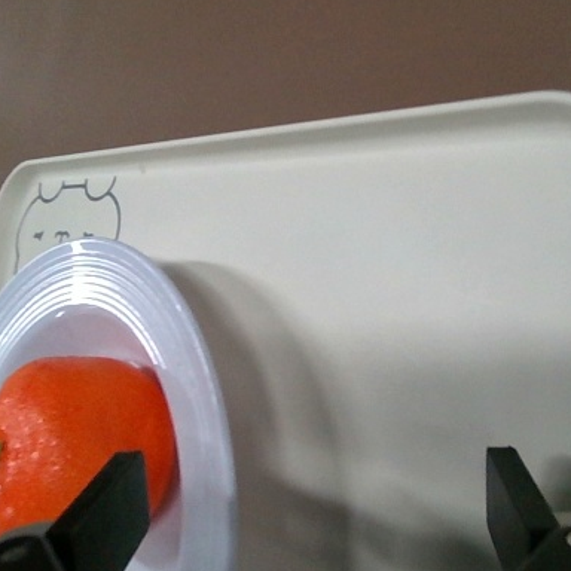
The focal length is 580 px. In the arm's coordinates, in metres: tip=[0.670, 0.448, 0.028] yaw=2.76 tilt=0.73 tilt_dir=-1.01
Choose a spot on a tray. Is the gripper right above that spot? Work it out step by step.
Tray: at (472, 260)
Going straight down, the gripper lands at: (370, 452)
Gap right in the image: about 0.041 m
Gap up in the image: about 0.056 m
Image right, in the arm's axes = (cos(yaw), sin(yaw)) = (cos(2.76), sin(2.76)) = (-0.928, 0.372)
Image up, in the arm's axes = (-sin(yaw), cos(yaw)) = (-0.372, -0.928)
Move = gap right * image right + gap up * image up = 0.041 * (-0.928, 0.372) + 0.056 * (-0.372, -0.928) = (-0.059, -0.037) m
Target = tip + move = (0.670, 0.448) + (-0.059, -0.037) = (0.611, 0.411) m
Distance to move = sqrt((-0.059)^2 + (-0.037)^2) = 0.070 m
Lined up (within 0.02 m)? 0.070 >= 0.02, so no
